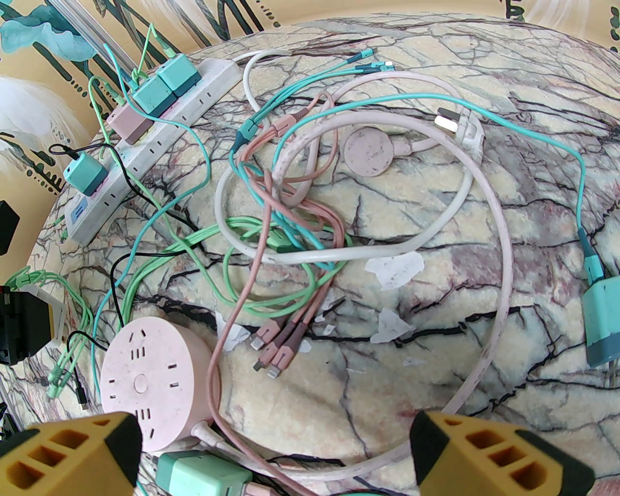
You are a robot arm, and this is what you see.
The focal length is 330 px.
If the robot turns its camera a little to the right, does the teal adapter @ <179, 74> move toward the middle of the view? Answer in JSON.
Answer:
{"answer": "no"}
Suppose the teal adapter @ <179, 74> gets nudged to the right in the picture; would it end up more centred? Answer in JSON.
Answer:
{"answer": "yes"}
